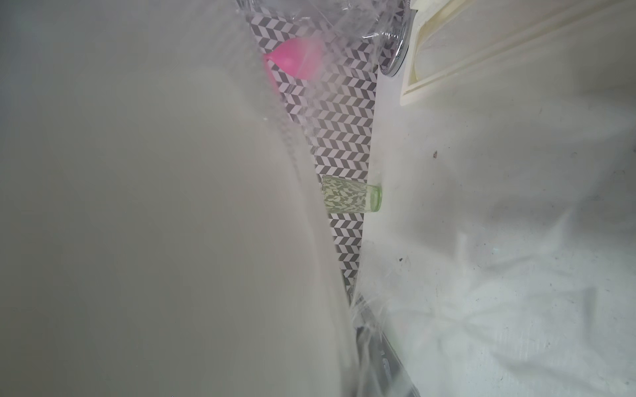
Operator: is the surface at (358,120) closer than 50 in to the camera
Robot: Yes
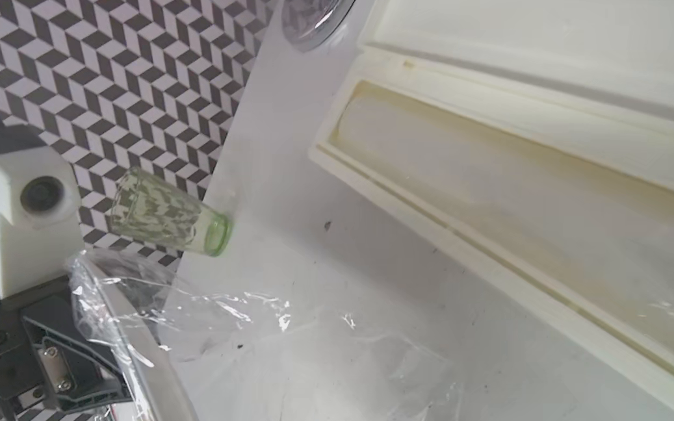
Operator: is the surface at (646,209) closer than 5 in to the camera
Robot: No
